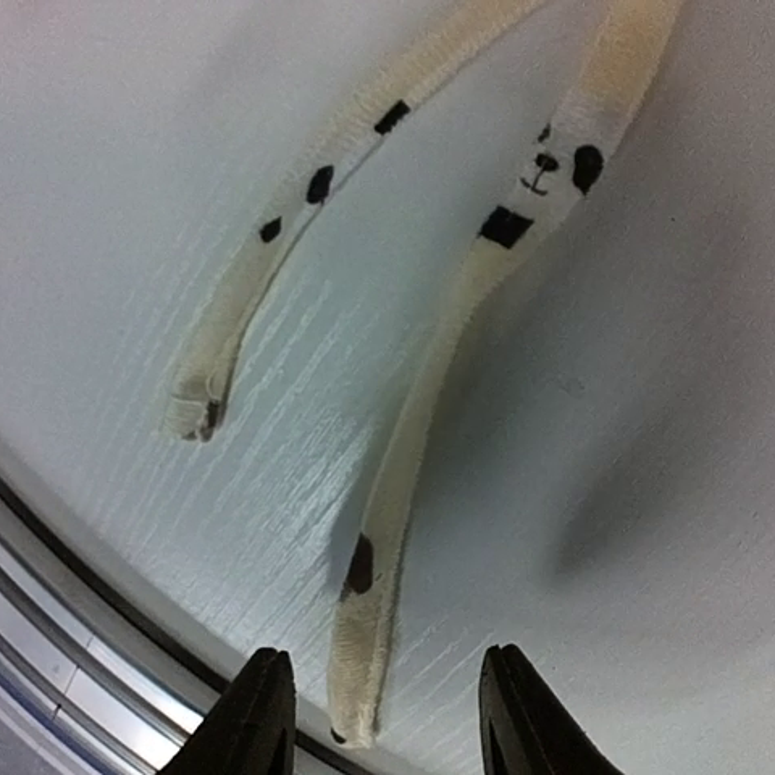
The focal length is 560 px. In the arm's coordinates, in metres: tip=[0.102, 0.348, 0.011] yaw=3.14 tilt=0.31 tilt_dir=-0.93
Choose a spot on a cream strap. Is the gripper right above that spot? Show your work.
Cream strap: at (573, 146)
Going straight down, the gripper lands at: (404, 620)
Offset right in the image ≈ 0.030 m
Offset up in the image ≈ 0.092 m
Image right, in the arm's axes = (cos(yaw), sin(yaw)) = (cos(3.14), sin(3.14)) = (-1.000, 0.002)
Image up, in the arm's axes = (-sin(yaw), cos(yaw)) = (-0.002, -1.000)
Move = offset right × image right + offset up × image up = 0.030 × (-1.000, 0.002) + 0.092 × (-0.002, -1.000) = (-0.030, -0.092) m
Goal = tip + move = (0.102, 0.348) + (-0.030, -0.092) = (0.072, 0.256) m
Distance to move = √((-0.030)² + (-0.092)²) = 0.097 m
Lined up (within 0.02 m)? 0.097 ≥ 0.02, so no
